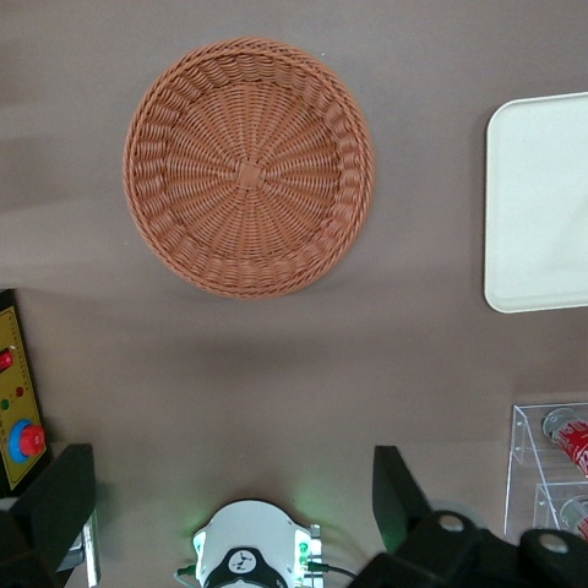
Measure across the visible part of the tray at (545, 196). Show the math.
Actual span ≈ 26.5 cm
Edges: (572, 94), (572, 306)
Span in the image = 306 - 94 = 212 px
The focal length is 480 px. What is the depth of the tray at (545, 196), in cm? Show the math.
Depth = focal length · actual span / span in the image = 480 · 26.5 / 212 = 60.0 cm
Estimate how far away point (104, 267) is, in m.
0.648
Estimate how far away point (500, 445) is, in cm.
69.7
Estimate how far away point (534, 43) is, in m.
0.547
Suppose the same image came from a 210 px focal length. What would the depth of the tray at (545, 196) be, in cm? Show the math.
Depth = focal length · actual span / span in the image = 210 · 26.5 / 212 = 26.2 cm
